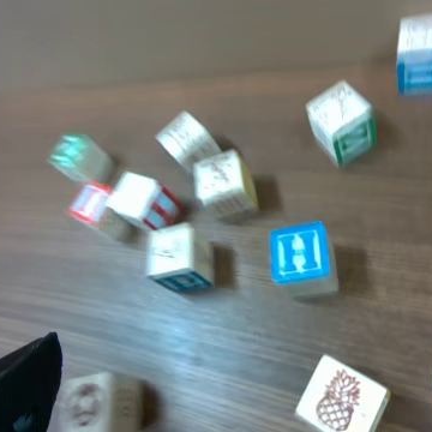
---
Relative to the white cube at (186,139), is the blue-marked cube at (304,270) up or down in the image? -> down
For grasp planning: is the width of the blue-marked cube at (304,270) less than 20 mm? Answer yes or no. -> No
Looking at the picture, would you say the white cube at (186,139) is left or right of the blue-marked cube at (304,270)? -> left
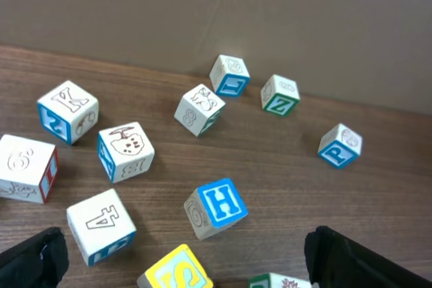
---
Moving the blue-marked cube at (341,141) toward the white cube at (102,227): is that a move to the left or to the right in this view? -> left
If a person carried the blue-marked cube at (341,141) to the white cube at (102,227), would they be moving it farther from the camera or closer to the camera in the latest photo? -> closer
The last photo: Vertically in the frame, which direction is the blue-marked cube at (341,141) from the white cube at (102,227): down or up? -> up
